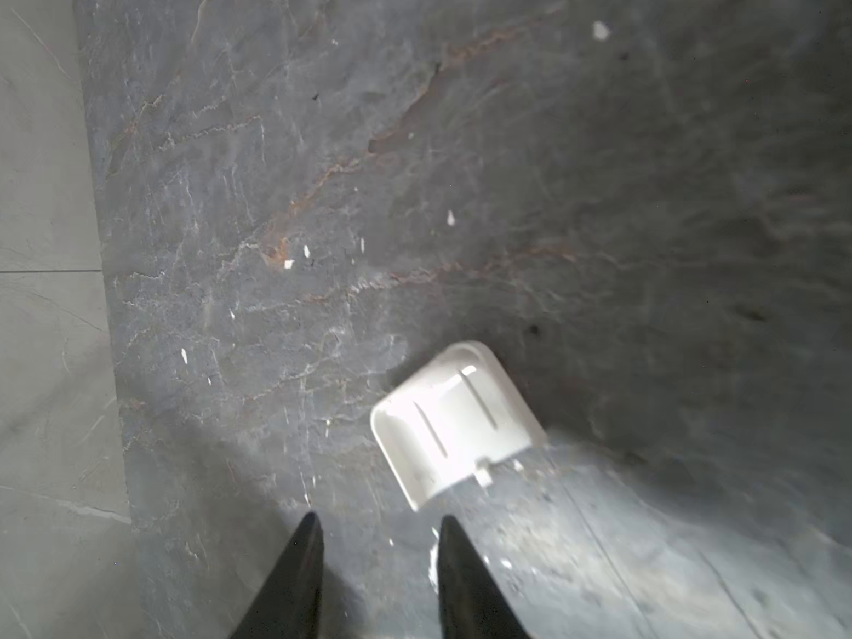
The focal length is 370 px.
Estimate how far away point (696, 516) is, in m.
0.09
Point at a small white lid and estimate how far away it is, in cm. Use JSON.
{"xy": [455, 421], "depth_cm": 12.6}
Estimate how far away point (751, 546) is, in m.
0.09
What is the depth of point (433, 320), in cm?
13.4
